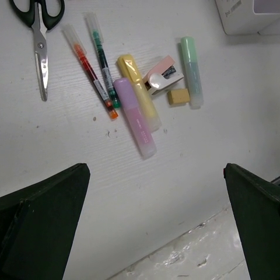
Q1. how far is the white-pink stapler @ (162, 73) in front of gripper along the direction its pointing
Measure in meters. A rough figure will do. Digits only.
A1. 0.22

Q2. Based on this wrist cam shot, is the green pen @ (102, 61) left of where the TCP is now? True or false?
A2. true

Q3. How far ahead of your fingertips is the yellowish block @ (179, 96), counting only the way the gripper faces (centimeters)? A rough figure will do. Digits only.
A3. 21

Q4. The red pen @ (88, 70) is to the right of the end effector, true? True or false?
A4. false

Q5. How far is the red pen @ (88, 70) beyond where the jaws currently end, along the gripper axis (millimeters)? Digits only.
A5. 192

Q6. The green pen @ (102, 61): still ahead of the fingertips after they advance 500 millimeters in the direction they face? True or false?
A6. false

